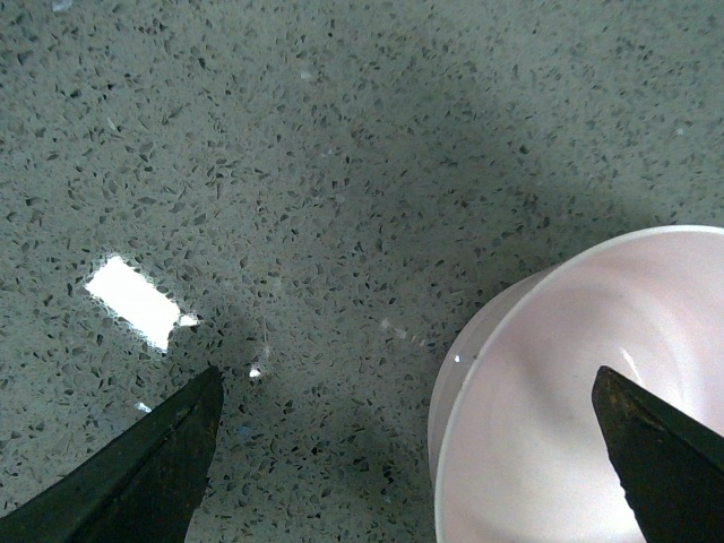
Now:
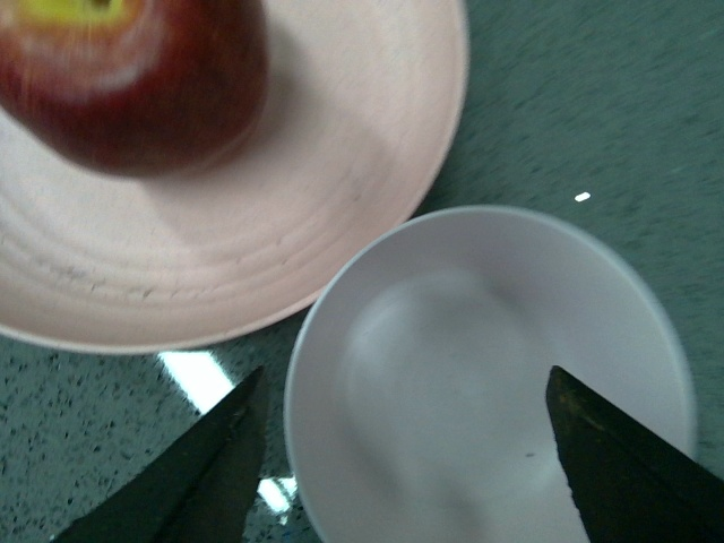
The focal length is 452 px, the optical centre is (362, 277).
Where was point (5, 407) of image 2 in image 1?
out of view
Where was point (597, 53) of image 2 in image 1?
out of view
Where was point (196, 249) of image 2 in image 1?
out of view
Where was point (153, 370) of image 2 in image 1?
out of view
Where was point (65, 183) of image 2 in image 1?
out of view
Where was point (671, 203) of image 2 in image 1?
out of view
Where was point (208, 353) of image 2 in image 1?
out of view
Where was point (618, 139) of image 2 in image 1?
out of view
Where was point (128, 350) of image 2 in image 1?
out of view
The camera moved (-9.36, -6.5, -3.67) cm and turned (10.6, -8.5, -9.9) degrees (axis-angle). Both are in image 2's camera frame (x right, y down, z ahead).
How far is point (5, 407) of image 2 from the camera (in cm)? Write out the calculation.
Same point in image 1: out of view, so can't triangulate
Depth by eye: about 16.5 cm
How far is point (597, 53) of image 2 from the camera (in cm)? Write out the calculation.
Same point in image 1: out of view, so can't triangulate
Depth by eye: about 20.0 cm
